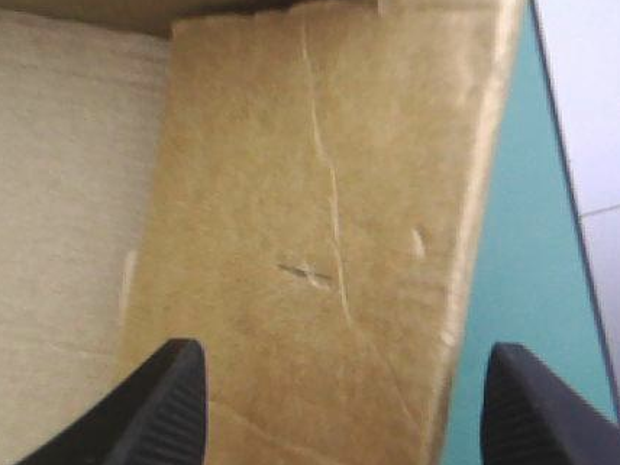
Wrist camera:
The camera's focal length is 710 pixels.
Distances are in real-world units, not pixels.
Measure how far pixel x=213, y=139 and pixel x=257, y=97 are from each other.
1.9 cm
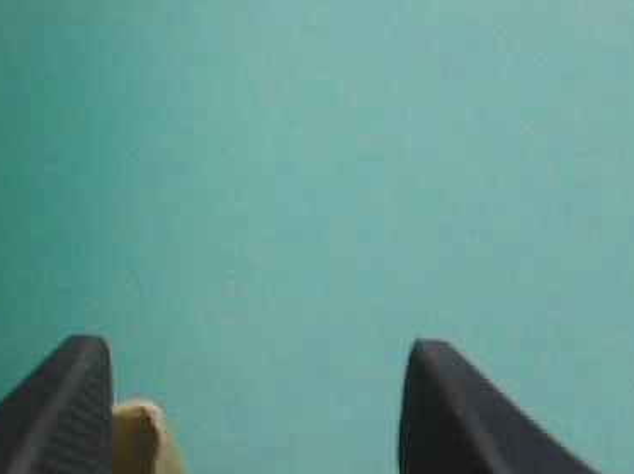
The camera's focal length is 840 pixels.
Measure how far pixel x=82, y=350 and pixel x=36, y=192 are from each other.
37.6 cm
